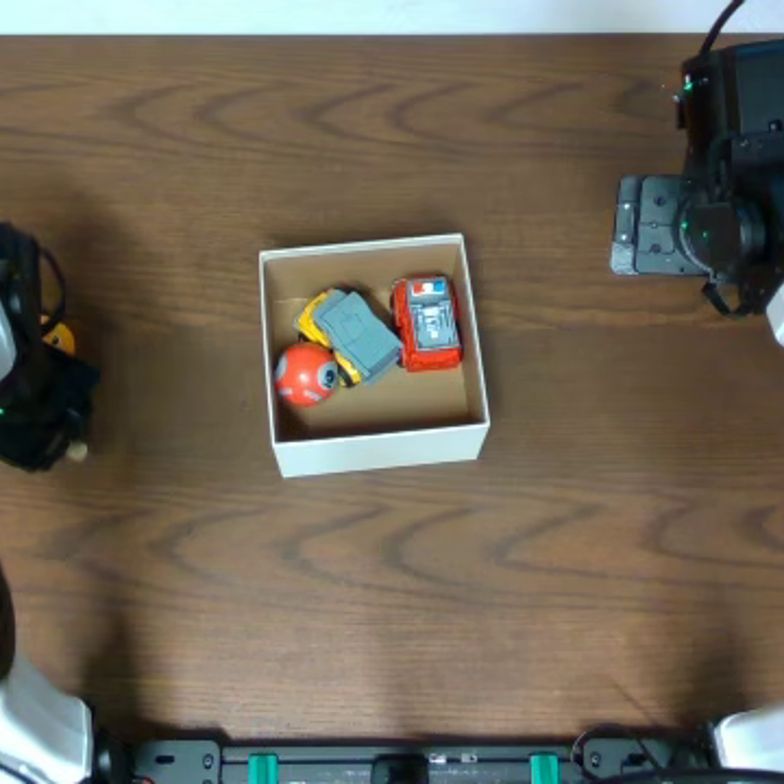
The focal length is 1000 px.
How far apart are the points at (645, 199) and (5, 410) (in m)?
0.492
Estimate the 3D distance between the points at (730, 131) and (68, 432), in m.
0.540
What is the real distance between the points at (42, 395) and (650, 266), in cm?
45.7
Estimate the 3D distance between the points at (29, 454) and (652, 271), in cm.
49.3
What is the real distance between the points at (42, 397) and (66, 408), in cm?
4.1
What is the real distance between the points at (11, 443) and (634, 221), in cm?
50.6
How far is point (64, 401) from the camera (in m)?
0.795
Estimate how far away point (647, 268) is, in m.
0.677
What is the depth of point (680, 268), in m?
0.674
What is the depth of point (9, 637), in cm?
51.5
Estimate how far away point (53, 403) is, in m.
0.776
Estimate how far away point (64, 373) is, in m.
0.822
